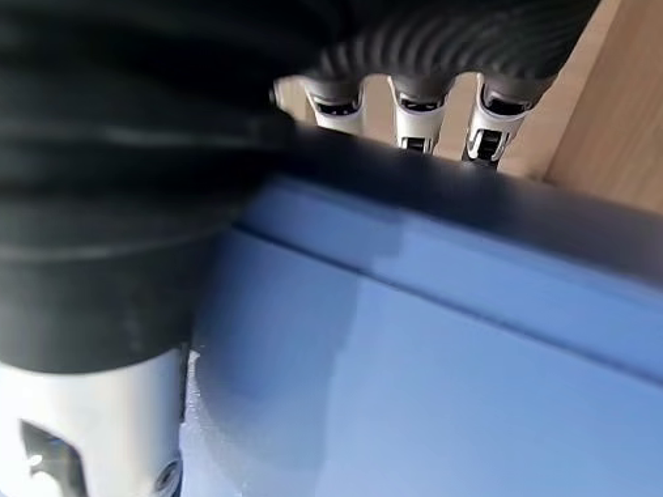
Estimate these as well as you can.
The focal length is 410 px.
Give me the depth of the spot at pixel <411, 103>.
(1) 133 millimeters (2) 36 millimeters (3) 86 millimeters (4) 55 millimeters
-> (1)
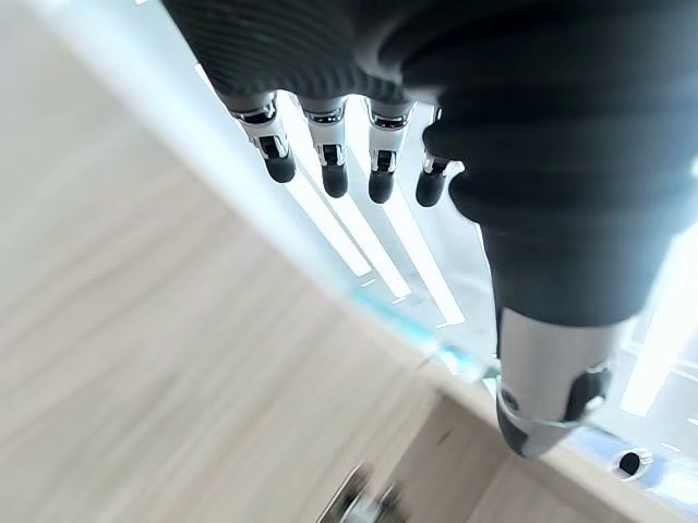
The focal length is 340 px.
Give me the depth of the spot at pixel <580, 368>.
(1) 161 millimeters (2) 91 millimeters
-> (2)
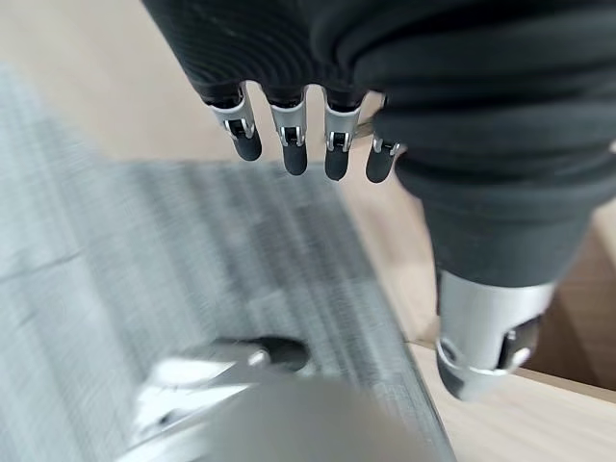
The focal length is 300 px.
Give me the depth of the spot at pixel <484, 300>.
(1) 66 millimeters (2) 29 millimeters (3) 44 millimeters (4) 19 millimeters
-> (1)
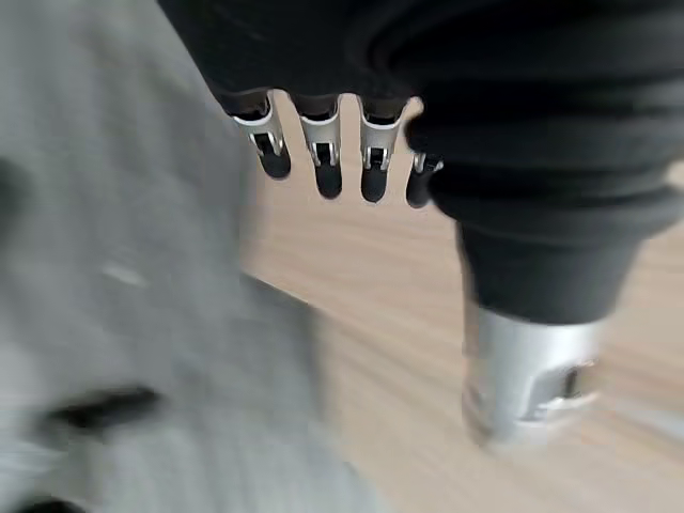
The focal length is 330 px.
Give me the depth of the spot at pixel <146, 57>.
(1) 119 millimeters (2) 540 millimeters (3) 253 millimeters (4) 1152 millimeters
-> (2)
